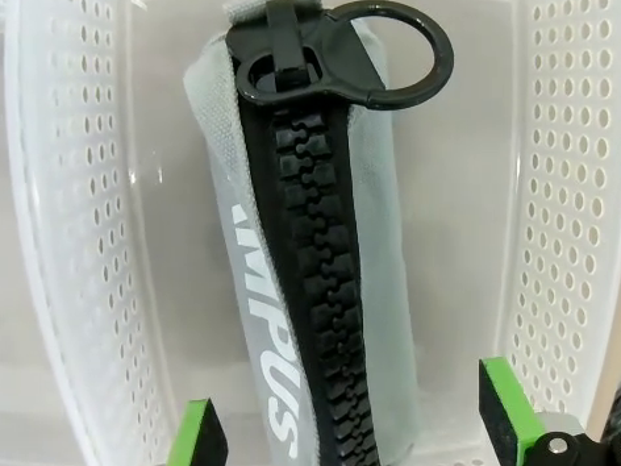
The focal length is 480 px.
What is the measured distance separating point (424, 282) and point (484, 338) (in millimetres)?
52

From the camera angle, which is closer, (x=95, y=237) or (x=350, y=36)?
(x=350, y=36)

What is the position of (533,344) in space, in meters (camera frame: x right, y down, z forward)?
(0.112, 0.055, 0.217)

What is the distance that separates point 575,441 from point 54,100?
0.589ft

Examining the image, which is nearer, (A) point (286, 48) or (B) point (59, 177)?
(A) point (286, 48)

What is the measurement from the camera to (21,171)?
13.1 cm

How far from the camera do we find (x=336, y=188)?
12.5 centimetres

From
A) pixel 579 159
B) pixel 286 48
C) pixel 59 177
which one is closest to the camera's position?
pixel 286 48

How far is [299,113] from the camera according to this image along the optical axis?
0.120 m

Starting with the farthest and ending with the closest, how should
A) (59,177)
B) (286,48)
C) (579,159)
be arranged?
(579,159) → (59,177) → (286,48)

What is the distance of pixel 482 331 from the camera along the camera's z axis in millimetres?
249

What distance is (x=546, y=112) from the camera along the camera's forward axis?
19.6 centimetres

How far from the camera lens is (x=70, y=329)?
155mm

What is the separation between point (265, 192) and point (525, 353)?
0.571ft

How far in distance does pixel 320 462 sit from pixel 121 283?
11.5cm

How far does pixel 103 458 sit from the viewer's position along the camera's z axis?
0.564 ft

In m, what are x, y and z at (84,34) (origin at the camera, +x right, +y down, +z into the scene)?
(-0.086, -0.076, 0.158)

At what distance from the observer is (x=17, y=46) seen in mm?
120

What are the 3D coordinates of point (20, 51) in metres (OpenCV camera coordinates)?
(-0.090, -0.057, 0.121)

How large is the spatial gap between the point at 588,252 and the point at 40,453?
1.018 feet

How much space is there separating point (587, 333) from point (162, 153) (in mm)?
205

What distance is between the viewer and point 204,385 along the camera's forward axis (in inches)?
9.27

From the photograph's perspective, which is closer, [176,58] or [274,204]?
[274,204]
